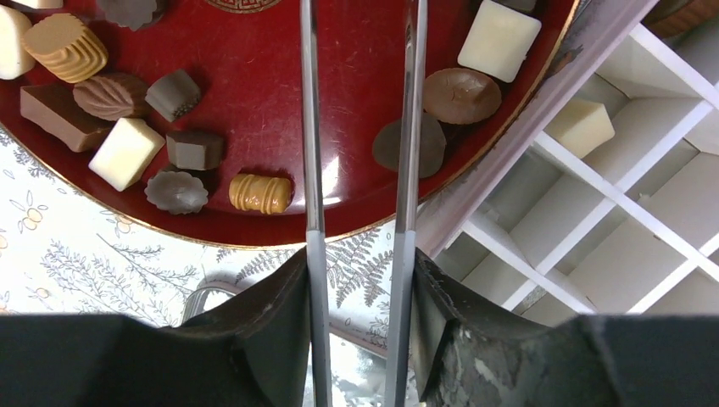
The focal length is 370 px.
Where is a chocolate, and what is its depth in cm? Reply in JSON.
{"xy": [48, 108], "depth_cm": 17.9}
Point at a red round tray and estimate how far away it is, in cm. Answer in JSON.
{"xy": [231, 42], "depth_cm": 18.2}
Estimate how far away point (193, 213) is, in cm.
20.3
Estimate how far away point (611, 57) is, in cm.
14.7
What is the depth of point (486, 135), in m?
0.17
